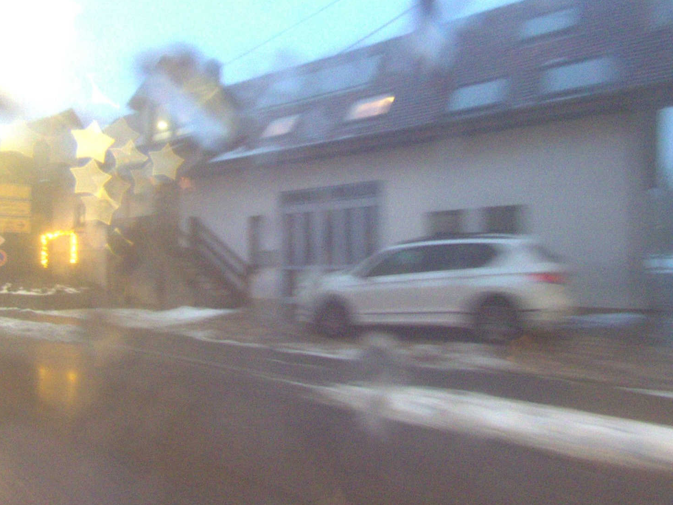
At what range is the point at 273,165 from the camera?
11918 millimetres

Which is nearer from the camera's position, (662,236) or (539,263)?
(539,263)

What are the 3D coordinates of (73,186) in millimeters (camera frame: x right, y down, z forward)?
(-9265, -2245, 15517)

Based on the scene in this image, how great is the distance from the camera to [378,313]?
7.87m

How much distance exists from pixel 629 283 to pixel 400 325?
424cm

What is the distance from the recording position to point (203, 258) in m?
11.3

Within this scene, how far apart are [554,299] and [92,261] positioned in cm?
1468

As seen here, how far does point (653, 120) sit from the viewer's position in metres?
8.30

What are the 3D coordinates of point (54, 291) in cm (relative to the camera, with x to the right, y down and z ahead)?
(-905, 123, 1411)

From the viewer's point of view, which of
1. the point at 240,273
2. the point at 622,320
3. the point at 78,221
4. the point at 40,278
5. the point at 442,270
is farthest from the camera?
the point at 78,221

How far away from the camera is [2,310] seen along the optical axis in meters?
14.4

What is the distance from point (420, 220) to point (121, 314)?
8159mm

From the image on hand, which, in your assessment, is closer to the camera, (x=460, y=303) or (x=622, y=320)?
(x=460, y=303)

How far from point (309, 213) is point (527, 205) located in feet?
16.4

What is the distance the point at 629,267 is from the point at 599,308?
0.86 m

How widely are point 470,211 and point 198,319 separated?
259 inches

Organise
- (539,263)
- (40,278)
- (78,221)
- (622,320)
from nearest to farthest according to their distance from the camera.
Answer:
(539,263) → (622,320) → (40,278) → (78,221)

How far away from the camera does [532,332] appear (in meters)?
7.27

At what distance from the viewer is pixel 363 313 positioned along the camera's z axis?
8001 mm

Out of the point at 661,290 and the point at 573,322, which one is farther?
the point at 661,290

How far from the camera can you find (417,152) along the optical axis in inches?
410

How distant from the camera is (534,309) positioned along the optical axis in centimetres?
693

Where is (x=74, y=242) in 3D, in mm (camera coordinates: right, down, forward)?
(-9685, -354, 16304)
